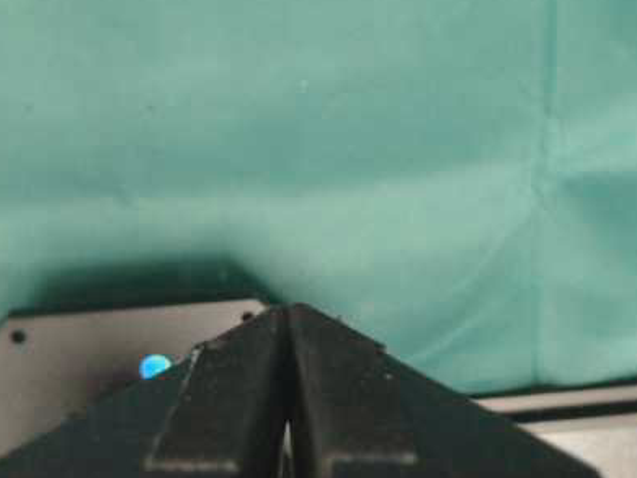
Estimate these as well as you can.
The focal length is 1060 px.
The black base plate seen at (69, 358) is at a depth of 14.2 in.
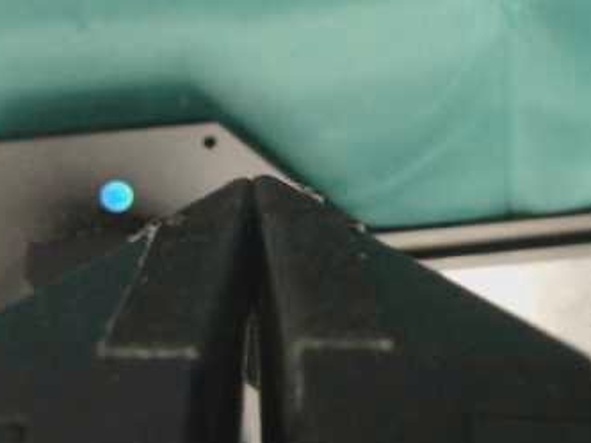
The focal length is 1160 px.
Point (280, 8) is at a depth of 14.1 in.
